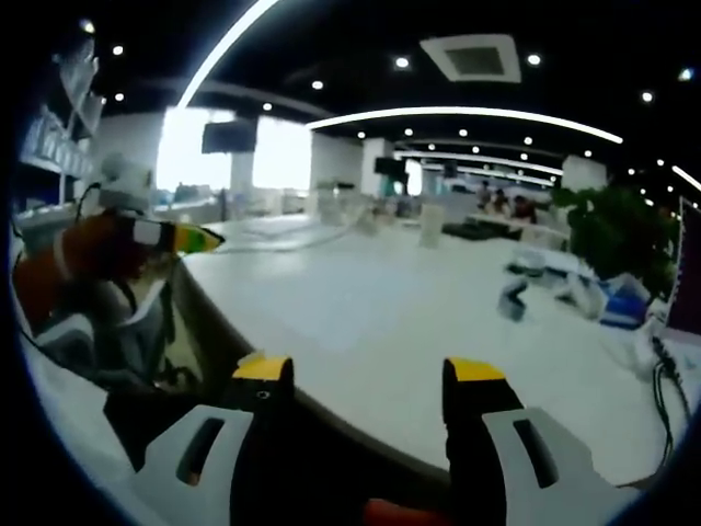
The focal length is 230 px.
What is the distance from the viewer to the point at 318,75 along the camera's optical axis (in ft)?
9.94

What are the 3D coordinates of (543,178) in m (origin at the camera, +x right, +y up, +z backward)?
(4.603, 1.991, -4.488)

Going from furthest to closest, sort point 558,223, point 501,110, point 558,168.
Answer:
point 558,168 → point 558,223 → point 501,110

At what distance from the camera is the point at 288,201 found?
443.8cm

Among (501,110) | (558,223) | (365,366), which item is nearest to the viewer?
(365,366)

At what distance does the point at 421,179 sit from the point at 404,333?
19.415 feet

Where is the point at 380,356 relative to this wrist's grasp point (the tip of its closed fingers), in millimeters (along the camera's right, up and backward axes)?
(3, -46, -90)

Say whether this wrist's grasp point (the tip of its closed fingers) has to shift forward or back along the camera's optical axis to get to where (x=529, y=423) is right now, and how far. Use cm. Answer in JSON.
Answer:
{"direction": "back", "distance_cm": 8.4}

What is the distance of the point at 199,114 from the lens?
3.00 m

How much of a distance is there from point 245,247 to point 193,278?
0.23 meters

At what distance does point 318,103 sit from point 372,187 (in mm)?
2681

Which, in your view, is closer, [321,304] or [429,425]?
[429,425]

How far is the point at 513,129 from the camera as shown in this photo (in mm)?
4033

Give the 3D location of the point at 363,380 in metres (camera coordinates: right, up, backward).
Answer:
(-0.002, -0.110, -0.182)

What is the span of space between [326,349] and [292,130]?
5.70 metres

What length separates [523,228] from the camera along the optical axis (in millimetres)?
2671

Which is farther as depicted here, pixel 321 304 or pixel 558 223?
pixel 558 223

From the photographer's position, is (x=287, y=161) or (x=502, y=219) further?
(x=287, y=161)

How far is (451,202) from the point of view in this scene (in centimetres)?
170.7

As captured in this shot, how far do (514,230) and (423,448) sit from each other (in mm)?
3533

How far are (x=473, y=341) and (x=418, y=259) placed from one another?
13.37 inches

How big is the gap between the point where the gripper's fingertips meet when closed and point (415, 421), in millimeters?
75

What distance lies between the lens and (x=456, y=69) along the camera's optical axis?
6.606 feet

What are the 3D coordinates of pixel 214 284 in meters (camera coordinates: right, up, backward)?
(-0.252, -0.049, -0.326)

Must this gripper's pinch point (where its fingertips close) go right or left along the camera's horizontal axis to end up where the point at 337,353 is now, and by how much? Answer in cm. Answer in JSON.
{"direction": "left", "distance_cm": 3.9}

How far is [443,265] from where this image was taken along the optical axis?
1.742 feet

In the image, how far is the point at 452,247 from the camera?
0.75 metres
